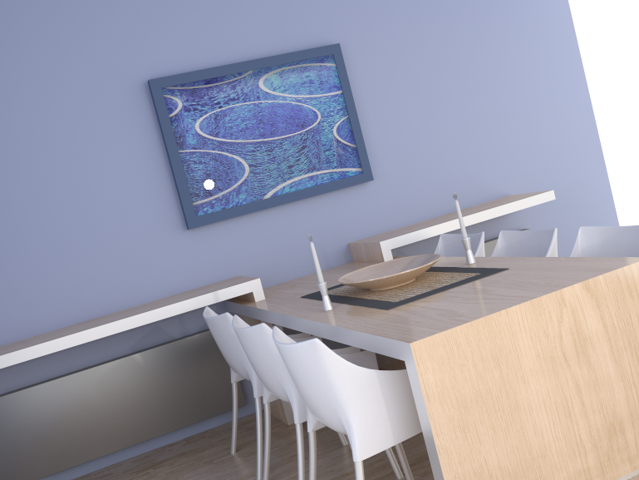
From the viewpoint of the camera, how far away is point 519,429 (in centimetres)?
244

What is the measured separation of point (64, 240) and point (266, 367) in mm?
1758

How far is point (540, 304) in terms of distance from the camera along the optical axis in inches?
97.8

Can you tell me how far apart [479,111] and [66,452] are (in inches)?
136

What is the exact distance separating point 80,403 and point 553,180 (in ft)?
11.7

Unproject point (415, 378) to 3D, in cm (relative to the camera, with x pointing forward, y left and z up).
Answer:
(233, -30, -44)

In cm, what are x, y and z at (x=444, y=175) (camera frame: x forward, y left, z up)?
(506, -85, 44)

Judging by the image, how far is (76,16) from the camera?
4189 mm

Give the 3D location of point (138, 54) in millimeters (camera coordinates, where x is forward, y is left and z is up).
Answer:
(4316, 1068, 1092)

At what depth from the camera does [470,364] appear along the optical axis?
2381 mm

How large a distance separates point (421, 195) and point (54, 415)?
268 centimetres

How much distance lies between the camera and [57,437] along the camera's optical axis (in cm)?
403

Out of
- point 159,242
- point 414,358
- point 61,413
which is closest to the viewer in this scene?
point 414,358

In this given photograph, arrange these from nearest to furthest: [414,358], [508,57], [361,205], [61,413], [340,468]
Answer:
[414,358] < [340,468] < [61,413] < [361,205] < [508,57]

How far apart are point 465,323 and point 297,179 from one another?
2383mm

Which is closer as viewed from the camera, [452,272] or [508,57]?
[452,272]

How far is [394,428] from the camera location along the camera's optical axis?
2449 mm

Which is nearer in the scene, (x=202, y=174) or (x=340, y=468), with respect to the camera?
(x=340, y=468)

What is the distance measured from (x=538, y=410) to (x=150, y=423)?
8.15ft

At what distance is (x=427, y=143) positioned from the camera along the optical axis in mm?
5014

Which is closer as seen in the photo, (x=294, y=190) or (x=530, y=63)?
(x=294, y=190)

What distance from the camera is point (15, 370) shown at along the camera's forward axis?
4034 millimetres

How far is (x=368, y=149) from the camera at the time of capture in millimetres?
4851
